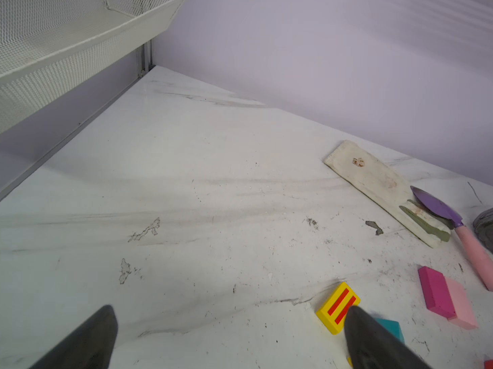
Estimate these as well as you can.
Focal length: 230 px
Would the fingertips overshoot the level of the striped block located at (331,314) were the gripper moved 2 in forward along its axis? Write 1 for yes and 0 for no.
0
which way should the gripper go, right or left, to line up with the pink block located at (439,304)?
Right.
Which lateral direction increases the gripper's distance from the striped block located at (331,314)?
Left.
